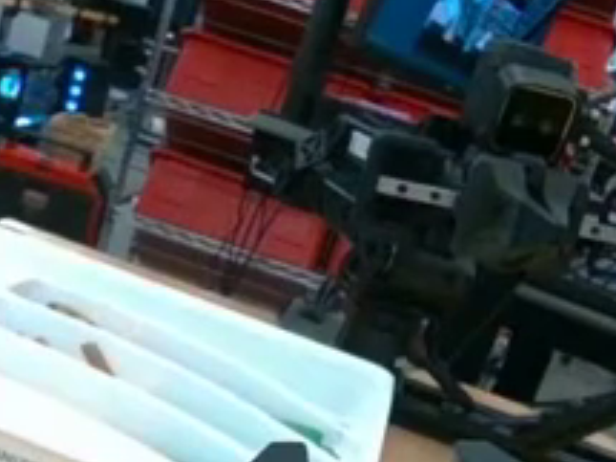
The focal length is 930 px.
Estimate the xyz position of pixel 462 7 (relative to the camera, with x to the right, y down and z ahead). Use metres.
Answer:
(0.226, -0.324, 1.412)

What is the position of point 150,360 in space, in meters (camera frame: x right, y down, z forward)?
(-0.099, 0.082, 0.578)

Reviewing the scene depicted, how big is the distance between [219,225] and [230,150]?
21.3 cm

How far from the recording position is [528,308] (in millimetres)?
1134

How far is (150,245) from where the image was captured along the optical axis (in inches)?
107.17

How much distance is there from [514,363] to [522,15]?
25.58 inches

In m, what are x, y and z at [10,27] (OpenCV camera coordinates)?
(-1.783, -1.201, 5.651)

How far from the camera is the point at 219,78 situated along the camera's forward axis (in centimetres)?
263.9

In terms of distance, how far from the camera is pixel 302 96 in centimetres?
132.8

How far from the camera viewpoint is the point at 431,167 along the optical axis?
58.2 centimetres

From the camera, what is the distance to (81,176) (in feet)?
12.17

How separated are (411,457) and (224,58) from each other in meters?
2.13

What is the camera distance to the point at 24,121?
555.3 centimetres

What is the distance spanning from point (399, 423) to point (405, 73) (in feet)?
2.44

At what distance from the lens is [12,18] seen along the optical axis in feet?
18.31

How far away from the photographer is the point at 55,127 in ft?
18.30

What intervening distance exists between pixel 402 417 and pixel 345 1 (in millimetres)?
758

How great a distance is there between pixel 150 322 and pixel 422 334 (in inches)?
9.03
